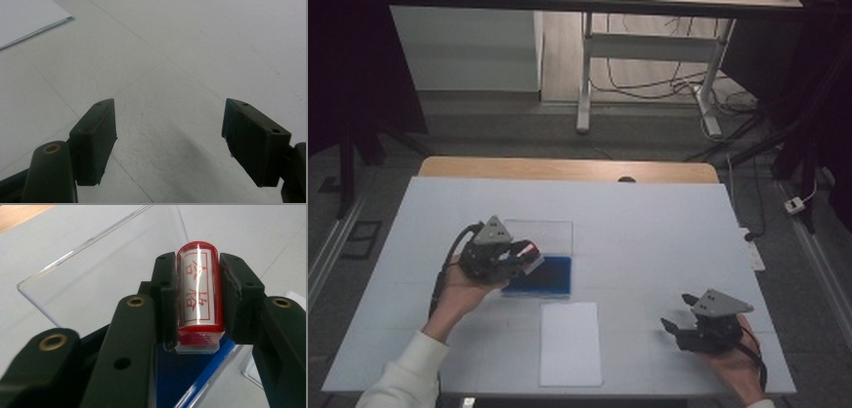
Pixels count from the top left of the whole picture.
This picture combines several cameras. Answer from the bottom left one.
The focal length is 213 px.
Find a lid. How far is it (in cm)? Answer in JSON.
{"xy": [108, 265], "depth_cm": 25.2}
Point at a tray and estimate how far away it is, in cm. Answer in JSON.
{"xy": [181, 379], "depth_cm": 17.2}
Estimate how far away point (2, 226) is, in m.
0.331
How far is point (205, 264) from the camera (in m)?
0.106
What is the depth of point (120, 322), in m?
0.068
